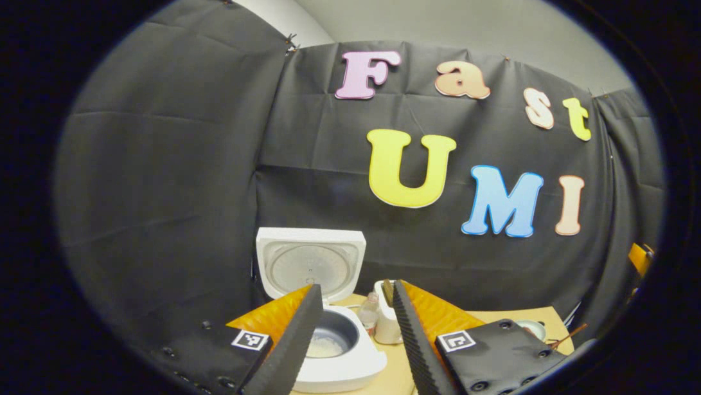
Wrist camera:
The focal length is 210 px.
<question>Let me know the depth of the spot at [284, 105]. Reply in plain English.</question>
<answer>The spot at [284, 105] appears at a camera distance of 1022 millimetres.</answer>
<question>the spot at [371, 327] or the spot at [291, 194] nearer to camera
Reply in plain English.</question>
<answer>Between the spot at [371, 327] and the spot at [291, 194], the one more in the foreground is the spot at [371, 327].</answer>
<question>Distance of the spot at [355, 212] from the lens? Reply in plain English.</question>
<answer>The distance from the camera to the spot at [355, 212] is 902 millimetres.</answer>
